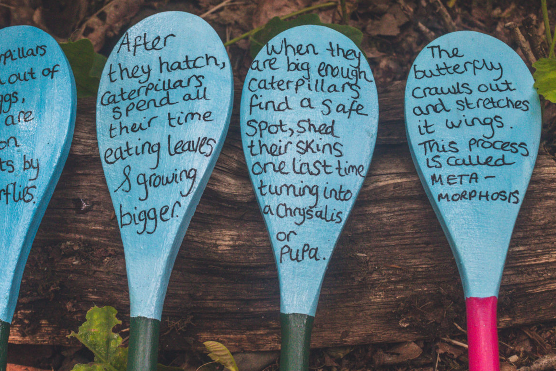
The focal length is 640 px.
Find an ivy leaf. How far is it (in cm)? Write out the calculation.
Pixel: (294, 23)
Edge pixels: (251, 35), (362, 32)
Apparent span = sqrt((362 - 251)**2 + (35 - 32)**2) = 111 px
Physical span ~ 4.8 cm
Depth = focal length * physical span / apparent span = 640 * 4.8 / 111 = 27.7 cm
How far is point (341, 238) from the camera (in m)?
0.244
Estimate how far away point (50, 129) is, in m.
0.248
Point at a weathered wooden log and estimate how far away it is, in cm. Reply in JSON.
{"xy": [238, 254], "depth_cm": 24.5}
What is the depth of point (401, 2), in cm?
30.3
